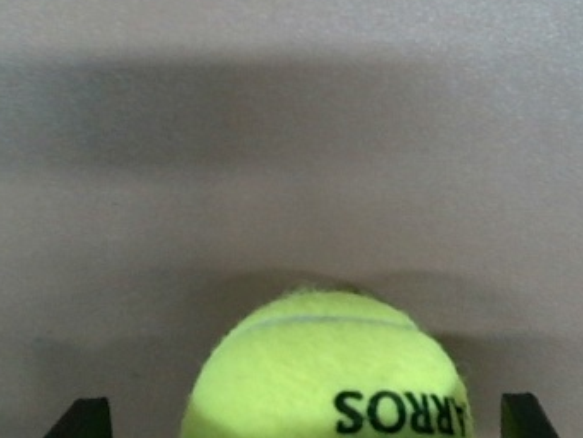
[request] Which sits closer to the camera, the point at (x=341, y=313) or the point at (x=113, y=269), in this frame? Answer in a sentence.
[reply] Between the point at (x=341, y=313) and the point at (x=113, y=269), the one more in the foreground is the point at (x=341, y=313).
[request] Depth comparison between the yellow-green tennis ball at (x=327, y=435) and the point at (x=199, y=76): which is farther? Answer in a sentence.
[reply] Of the yellow-green tennis ball at (x=327, y=435) and the point at (x=199, y=76), the more distant from the viewpoint is the point at (x=199, y=76).
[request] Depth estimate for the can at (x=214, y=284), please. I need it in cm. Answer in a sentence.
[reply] I can't answer that: there isn't a can in the photo.
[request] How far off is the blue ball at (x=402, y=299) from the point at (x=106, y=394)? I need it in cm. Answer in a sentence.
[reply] I don't see a blue ball.
